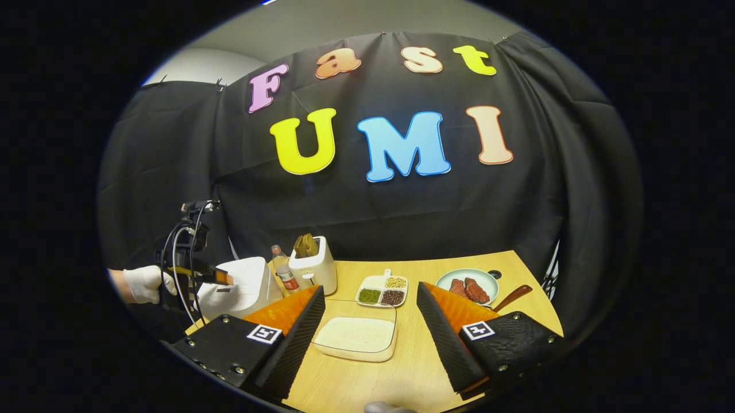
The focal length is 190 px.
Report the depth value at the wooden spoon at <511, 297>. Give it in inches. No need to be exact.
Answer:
about 9 inches
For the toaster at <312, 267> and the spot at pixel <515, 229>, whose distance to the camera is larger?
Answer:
the spot at pixel <515, 229>
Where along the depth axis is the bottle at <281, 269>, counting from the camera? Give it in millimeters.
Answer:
about 516 millimeters
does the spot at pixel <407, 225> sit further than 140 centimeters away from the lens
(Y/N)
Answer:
N
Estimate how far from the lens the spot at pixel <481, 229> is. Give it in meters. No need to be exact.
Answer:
about 0.68 meters
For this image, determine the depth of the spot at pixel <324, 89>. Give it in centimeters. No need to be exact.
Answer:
about 63 centimeters
